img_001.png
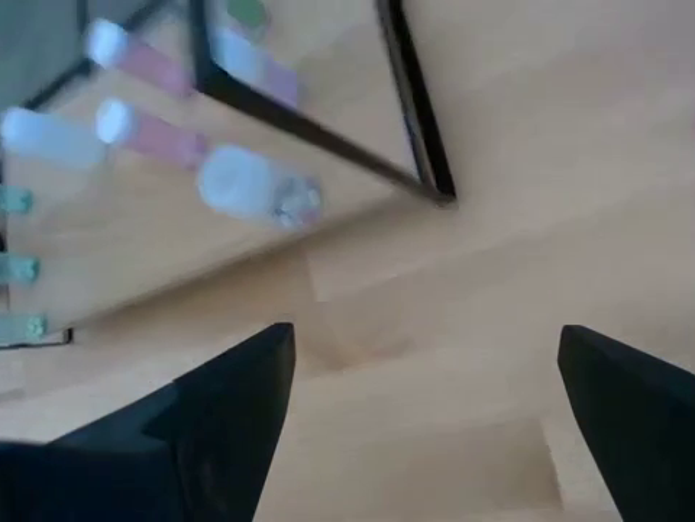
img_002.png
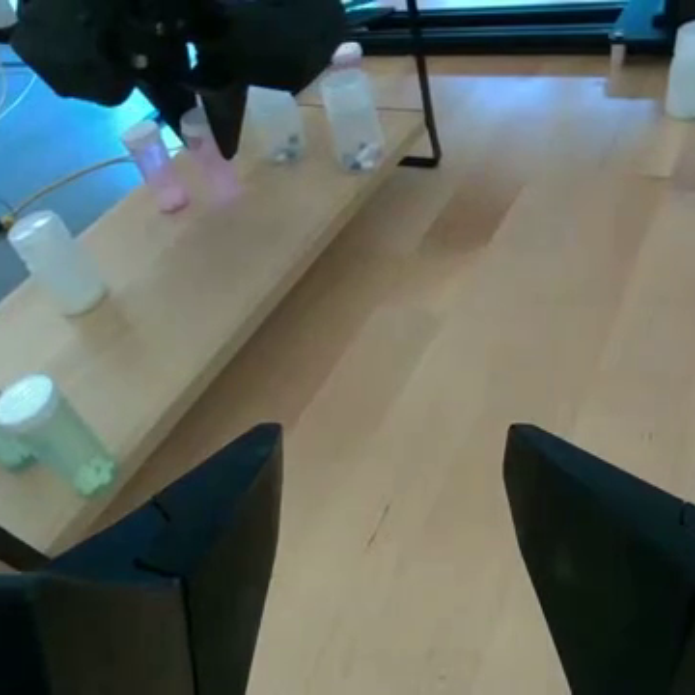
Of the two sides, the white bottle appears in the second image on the left.
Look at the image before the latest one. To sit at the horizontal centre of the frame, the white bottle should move right.
